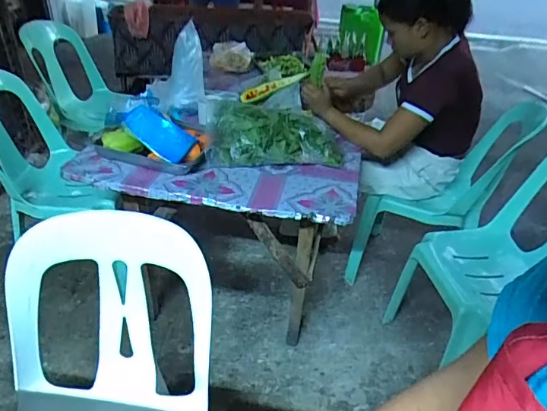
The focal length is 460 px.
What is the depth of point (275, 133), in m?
1.308
